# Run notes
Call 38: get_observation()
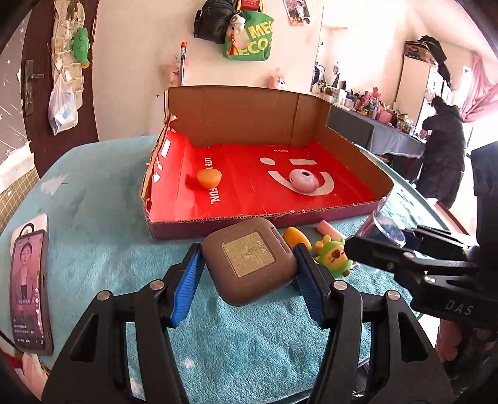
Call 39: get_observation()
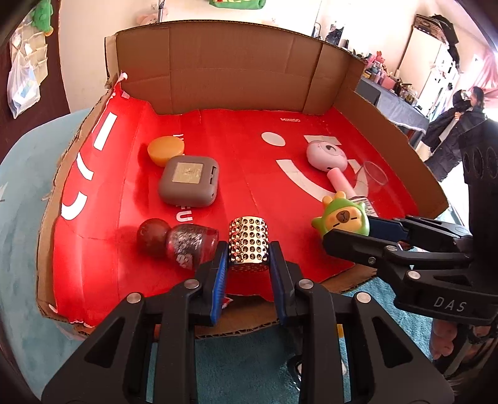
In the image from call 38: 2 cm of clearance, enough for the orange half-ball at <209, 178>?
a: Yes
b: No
b
